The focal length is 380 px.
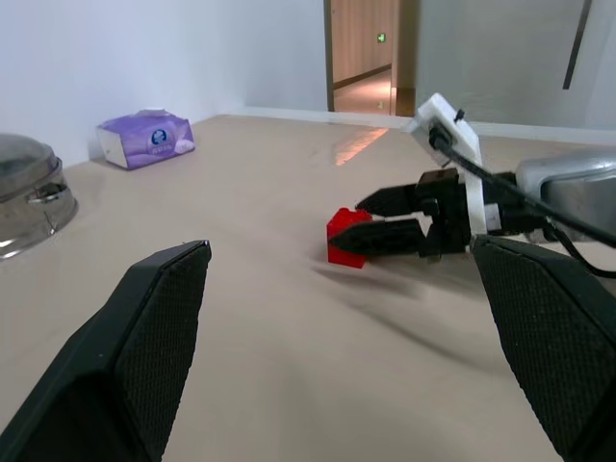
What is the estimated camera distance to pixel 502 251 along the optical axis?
0.284ft

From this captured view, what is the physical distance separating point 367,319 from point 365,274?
52 mm

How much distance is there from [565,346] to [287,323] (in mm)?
215

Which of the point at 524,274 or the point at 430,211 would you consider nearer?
the point at 524,274

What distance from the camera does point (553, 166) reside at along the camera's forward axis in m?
0.246

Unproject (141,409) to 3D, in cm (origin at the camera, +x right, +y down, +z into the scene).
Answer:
(-2.8, 3.0, 6.3)

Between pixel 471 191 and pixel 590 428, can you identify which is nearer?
pixel 590 428

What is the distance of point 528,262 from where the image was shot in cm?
7.7

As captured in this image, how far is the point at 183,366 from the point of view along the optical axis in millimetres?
79

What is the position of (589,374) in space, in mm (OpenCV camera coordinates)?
(46, 24, 61)

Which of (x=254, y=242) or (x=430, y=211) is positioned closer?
(x=430, y=211)

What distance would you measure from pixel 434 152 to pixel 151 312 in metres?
0.247

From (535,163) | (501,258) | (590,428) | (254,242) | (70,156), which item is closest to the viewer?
(590,428)

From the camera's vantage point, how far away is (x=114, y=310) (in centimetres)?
6.6

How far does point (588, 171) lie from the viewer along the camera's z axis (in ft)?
0.778

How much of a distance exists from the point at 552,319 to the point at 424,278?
0.236 meters

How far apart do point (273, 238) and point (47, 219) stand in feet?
0.834

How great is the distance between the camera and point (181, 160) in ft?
2.017

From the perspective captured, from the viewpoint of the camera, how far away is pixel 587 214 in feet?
0.778

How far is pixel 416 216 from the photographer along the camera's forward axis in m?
0.364

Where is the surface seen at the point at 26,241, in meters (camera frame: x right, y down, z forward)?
(-0.293, 0.013, 0.389)

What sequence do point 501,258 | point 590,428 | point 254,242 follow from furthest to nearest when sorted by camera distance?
point 254,242, point 501,258, point 590,428

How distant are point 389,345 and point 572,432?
0.602ft
